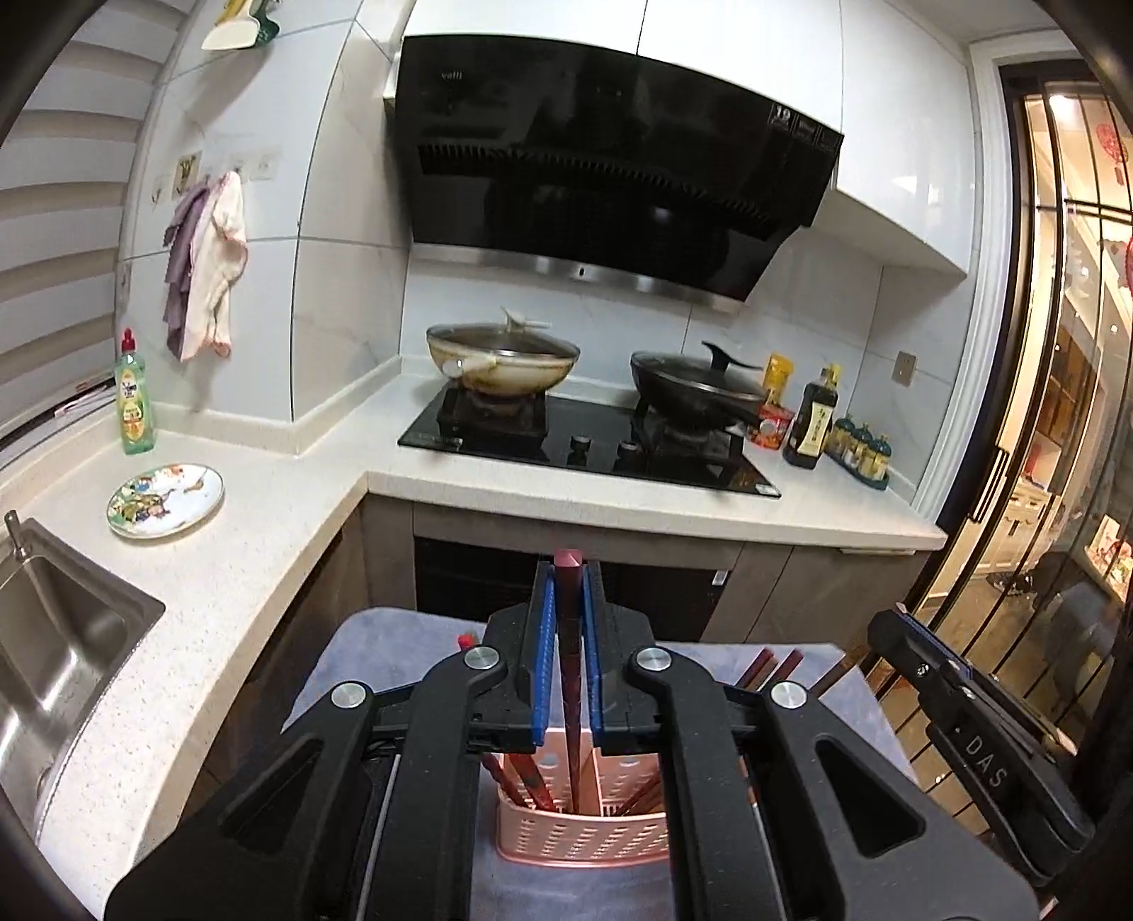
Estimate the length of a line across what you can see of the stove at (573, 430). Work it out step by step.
Real size ≈ 70.8 cm
Endpoints: (424, 409), (742, 454)
Size in pixels = √((742 − 424)² + (454 − 409)²) = 321 px
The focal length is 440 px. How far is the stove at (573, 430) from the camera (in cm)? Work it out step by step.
Depth = focal length × real size ÷ size in pixels = 440 × 70.8 ÷ 321 = 97.0 cm
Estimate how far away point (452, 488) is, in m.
0.661
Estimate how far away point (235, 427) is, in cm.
59.8
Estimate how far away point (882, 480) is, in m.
1.002
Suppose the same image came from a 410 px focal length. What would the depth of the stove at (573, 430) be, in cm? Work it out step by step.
Depth = focal length × real size ÷ size in pixels = 410 × 70.8 ÷ 321 = 90.4 cm
